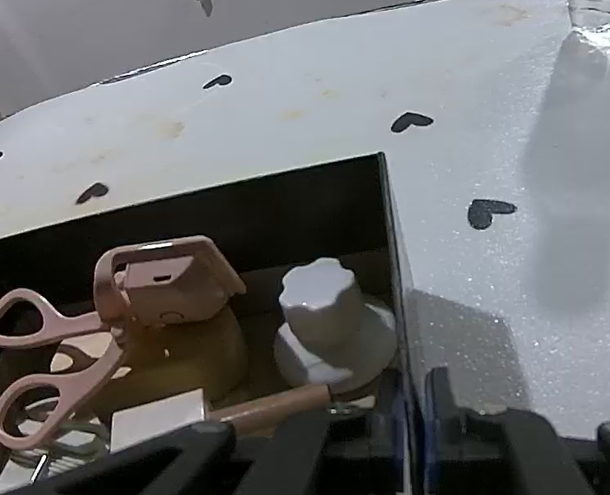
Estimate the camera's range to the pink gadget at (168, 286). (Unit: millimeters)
Its depth is about 216 mm.
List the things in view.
Pink-handled scissors, a bottle with a pink spray top, a white object with a scalloped knob, a white block-like item, a brown stick-like item, an open box, a white surface with black hearts, and dark gripper fingers.
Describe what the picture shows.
An open dark-walled box holding pink-handled scissors, a bottle with a pink spray top, a white knob-like object and other small items sits on a white surface decorated with black hearts, with dark gripper fingers at the bottom edge.
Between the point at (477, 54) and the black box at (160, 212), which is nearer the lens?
The black box at (160, 212), by the look of it.
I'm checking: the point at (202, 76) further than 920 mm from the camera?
no
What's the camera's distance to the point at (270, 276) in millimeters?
About 262 mm.
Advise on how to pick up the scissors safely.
Grip them by the pink handles.
